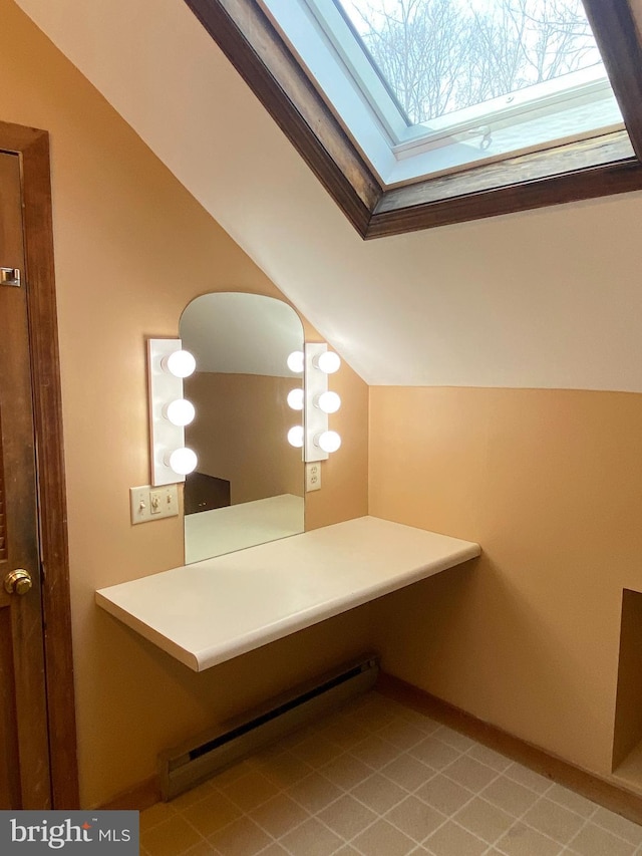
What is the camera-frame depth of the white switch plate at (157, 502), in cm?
176.7
